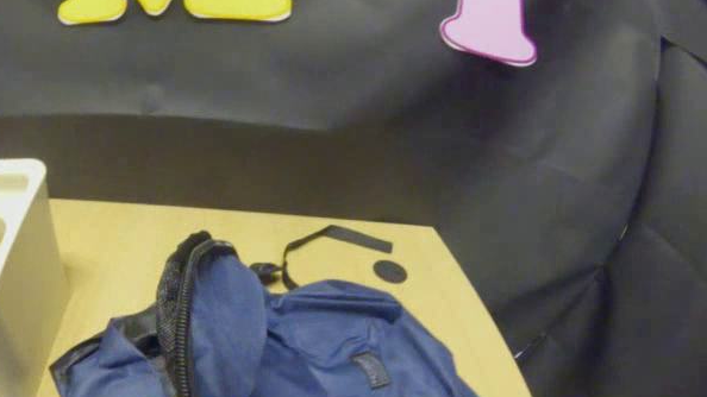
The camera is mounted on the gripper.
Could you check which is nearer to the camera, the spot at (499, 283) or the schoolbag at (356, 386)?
schoolbag at (356, 386)
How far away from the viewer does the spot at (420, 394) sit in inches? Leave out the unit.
13.4
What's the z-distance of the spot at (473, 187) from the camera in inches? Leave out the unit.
27.0
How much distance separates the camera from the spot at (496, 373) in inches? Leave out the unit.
17.6
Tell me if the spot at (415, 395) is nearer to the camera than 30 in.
yep
